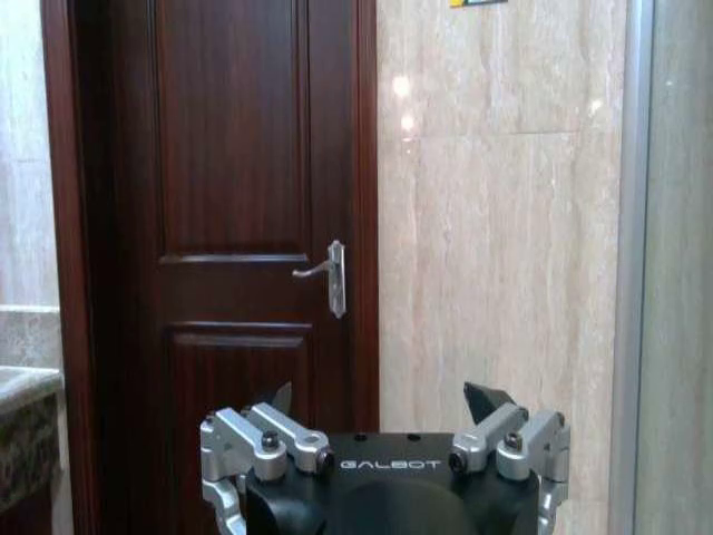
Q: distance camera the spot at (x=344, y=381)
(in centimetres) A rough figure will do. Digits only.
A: 93
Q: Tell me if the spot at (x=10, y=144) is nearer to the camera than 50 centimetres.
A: nope
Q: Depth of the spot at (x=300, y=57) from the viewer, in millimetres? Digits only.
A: 915
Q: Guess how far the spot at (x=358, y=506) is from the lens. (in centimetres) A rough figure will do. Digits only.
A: 11
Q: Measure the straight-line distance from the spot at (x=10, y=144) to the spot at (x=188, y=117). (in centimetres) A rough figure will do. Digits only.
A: 46
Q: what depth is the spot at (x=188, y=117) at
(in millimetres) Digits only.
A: 969
